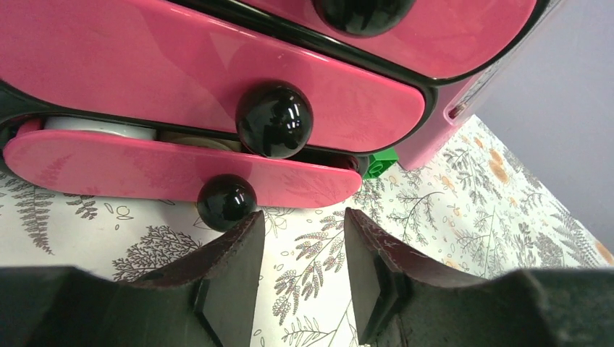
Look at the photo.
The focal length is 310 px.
(1) What's the camera's distance to point (x=90, y=150) (centimetres)? Roughly is fine.
Solution: Roughly 13 cm.
(2) Tell me which of point (x=345, y=204) and point (x=419, y=57) sits nearer to the lens.
Solution: Point (x=419, y=57).
(3) between point (x=85, y=62) and point (x=422, y=228) which is further from camera
Solution: My answer is point (x=422, y=228).
(4) I want to know how far point (x=85, y=62) is from point (x=345, y=204). Answer in centimetres. Roughly is fine.
Solution: The distance is about 20 cm.
(5) Depth to point (x=26, y=277), please. Answer in centimetres. Roughly is fine.
Solution: Approximately 3 cm.
(6) Let me know the depth of point (x=107, y=118). Answer in centimetres. Roughly is fine.
Solution: Maybe 12 cm.
